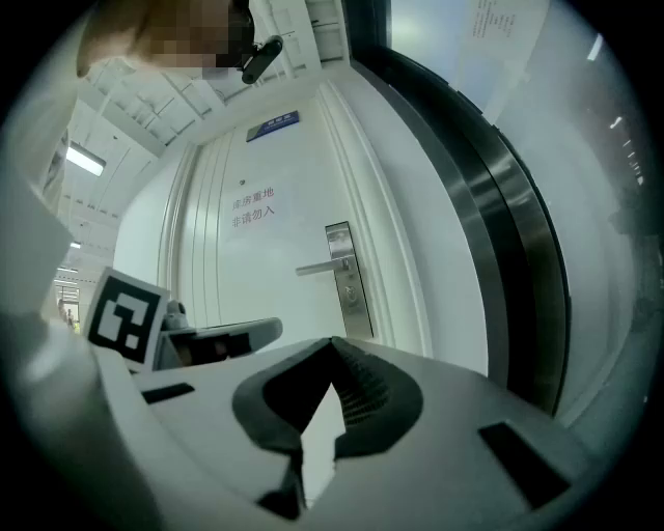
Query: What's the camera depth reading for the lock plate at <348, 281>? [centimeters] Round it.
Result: 41 cm.
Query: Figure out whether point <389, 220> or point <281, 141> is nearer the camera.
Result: Point <389, 220>, I think.
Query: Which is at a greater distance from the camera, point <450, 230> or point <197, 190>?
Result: Point <197, 190>, I'd say.
